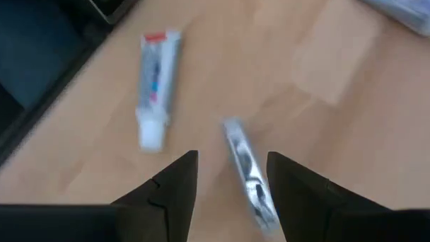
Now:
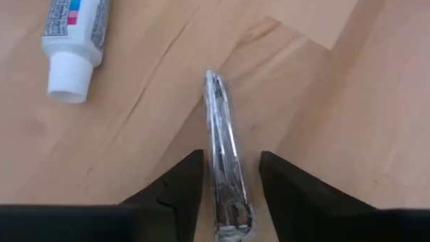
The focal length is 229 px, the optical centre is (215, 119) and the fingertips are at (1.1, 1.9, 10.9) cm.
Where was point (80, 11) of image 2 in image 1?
[158, 92]
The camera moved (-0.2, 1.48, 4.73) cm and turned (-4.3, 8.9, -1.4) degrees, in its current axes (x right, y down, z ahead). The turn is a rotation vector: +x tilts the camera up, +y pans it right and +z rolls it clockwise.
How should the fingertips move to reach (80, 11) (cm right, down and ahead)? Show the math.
Same point in image 1: (158, 92)
Lens distortion: small
Without the rotation = (158, 92) rotated by (4.3, -8.9, 1.4) degrees = (118, 70)
Parallax in y = 70 - 11 = 59 px
Pixels from centre = 70 - 119 = -49 px
Depth = (focal length · move down - pixels from centre · move ahead) / parallax = (229 · 1.48 - (-49) · 4.73) / 59 = (338.92 - (-231.77)) / 59 = 570.69 / 59 = 9.7 cm
Right of the camera = (x - centre x) · depth / focal length = (80 - 215) · 9.7 / 229 = -5.7 cm
Down from the camera = (y - centre y) · depth / focal length = (11 - 119) · 9.7 / 229 = -4.6 cm
Offset = (right, down, depth) - fingertips = (-5.7, -4.6, 9.7) - (1.1, 1.9, 10.9) = (-6.8, -6.5, -1.2) cm
Would closing now pinch that exact spot? no
